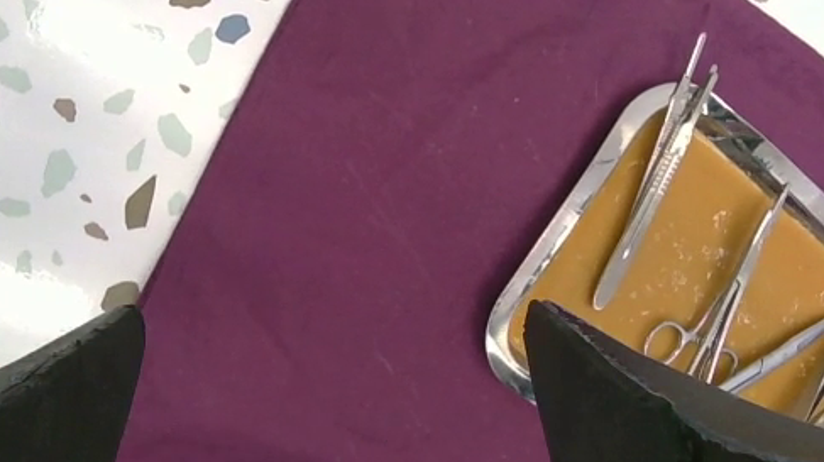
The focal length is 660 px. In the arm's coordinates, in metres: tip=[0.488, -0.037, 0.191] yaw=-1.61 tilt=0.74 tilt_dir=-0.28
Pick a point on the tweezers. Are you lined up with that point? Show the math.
Tweezers: at (686, 107)
Where the gripper would land, going straight down: (270, 208)
Gap right in the picture: about 0.217 m
Gap up in the picture: about 0.051 m
Picture right, in the arm's axes = (cos(yaw), sin(yaw)) = (cos(-1.61), sin(-1.61)) = (-0.039, -0.999)
Picture up, in the arm's axes = (-sin(yaw), cos(yaw)) = (0.999, -0.039)
Move = gap right * picture right + gap up * picture up = 0.217 * (-0.039, -0.999) + 0.051 * (0.999, -0.039) = (0.042, -0.219) m
Target = tip + move = (0.488, -0.037) + (0.042, -0.219) = (0.530, -0.256) m
Distance to move = sqrt(0.042^2 + (-0.219)^2) = 0.223 m
Lined up (within 0.02 m)? 0.223 >= 0.02, so no
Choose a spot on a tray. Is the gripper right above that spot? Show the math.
Tray: at (723, 127)
Where the gripper would land, going straight down: (270, 208)
Gap right in the picture: about 0.242 m
Gap up in the picture: about 0.041 m
Picture right, in the arm's axes = (cos(yaw), sin(yaw)) = (cos(-1.61), sin(-1.61)) = (-0.039, -0.999)
Picture up, in the arm's axes = (-sin(yaw), cos(yaw)) = (0.999, -0.039)
Move = gap right * picture right + gap up * picture up = 0.242 * (-0.039, -0.999) + 0.041 * (0.999, -0.039) = (0.032, -0.243) m
Target = tip + move = (0.488, -0.037) + (0.032, -0.243) = (0.520, -0.280) m
Distance to move = sqrt(0.032^2 + (-0.243)^2) = 0.245 m
Lined up (within 0.02 m)? 0.245 >= 0.02, so no
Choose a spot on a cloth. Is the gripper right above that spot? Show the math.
Cloth: at (329, 445)
Where the gripper would land, going straight down: (270, 208)
Gap right in the picture: about 0.029 m
Gap up in the picture: about -0.123 m
Picture right, in the arm's axes = (cos(yaw), sin(yaw)) = (cos(-1.61), sin(-1.61)) = (-0.039, -0.999)
Picture up, in the arm's axes = (-sin(yaw), cos(yaw)) = (0.999, -0.039)
Move = gap right * picture right + gap up * picture up = 0.029 * (-0.039, -0.999) + (-0.123) * (0.999, -0.039) = (-0.124, -0.024) m
Target = tip + move = (0.488, -0.037) + (-0.124, -0.024) = (0.364, -0.061) m
Distance to move = sqrt((-0.124)^2 + (-0.024)^2) = 0.126 m
Lined up (within 0.02 m)? 0.126 >= 0.02, so no
